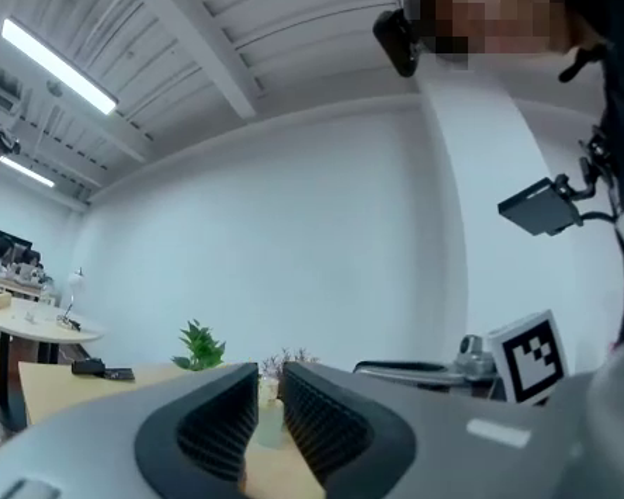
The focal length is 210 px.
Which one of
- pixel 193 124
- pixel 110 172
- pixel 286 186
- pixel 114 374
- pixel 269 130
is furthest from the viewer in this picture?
pixel 110 172

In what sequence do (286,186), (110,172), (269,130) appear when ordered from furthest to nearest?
(110,172), (269,130), (286,186)

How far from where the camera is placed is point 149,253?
1.89 meters

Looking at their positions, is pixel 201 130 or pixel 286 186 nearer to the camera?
pixel 286 186

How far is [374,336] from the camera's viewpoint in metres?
1.10

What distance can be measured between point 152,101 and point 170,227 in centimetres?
155.8

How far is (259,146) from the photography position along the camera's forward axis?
1773mm

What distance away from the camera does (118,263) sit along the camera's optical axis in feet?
6.81

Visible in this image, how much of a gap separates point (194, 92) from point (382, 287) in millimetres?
2507

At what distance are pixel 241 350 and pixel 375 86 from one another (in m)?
2.22

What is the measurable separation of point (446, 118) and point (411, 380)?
54.45 inches

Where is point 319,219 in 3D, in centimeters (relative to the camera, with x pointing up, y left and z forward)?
(19.4, -5.3, 140.0)

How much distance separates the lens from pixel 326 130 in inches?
63.12

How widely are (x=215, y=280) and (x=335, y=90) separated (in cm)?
182.8

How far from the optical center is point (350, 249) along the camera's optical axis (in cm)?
128.6

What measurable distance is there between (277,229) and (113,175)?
3897 millimetres

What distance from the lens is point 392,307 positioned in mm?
1123

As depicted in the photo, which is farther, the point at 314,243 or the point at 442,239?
the point at 314,243

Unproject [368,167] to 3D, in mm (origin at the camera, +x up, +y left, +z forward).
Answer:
(547, -391, 1403)

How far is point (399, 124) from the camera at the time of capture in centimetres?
143.4

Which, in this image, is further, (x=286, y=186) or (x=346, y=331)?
(x=286, y=186)

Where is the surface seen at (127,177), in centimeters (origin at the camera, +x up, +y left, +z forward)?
(122.4, 287.9, 252.5)

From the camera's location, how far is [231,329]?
4.468 feet
